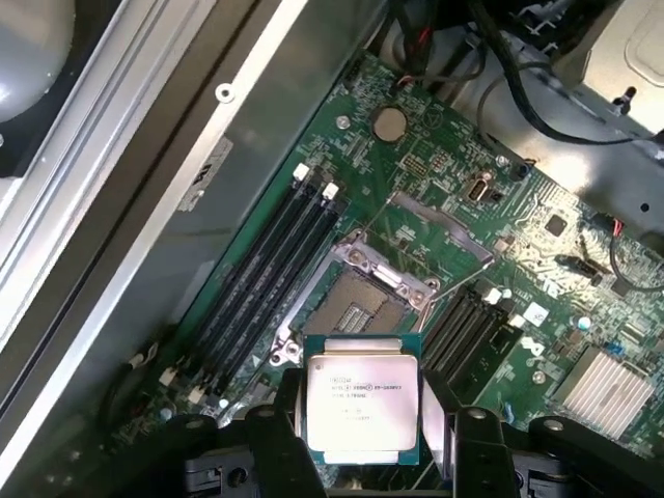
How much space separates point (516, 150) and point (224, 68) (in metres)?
0.222

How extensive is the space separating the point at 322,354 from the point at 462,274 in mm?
142

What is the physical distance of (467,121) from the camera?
0.252 meters

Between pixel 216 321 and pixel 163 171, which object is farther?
pixel 216 321

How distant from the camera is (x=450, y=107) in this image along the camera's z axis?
0.824ft

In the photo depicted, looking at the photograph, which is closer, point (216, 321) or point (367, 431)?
point (367, 431)

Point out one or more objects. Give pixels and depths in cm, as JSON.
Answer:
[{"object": "cpu", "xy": [362, 405], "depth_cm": 14.3}]

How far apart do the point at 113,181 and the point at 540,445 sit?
0.412 feet

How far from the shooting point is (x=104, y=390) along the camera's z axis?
199 millimetres

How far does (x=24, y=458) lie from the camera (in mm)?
115

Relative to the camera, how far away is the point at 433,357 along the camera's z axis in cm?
26.0

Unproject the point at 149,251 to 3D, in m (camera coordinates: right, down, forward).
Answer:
(-0.048, -0.001, 0.108)

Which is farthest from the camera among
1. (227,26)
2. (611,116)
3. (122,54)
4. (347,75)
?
(122,54)

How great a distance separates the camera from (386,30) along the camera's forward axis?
258 mm

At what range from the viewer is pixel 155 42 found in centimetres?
26.8

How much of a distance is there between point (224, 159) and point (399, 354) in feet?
0.319

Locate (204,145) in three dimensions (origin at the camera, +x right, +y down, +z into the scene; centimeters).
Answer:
(-3.2, -2.8, 10.4)

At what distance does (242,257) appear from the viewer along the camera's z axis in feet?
0.845
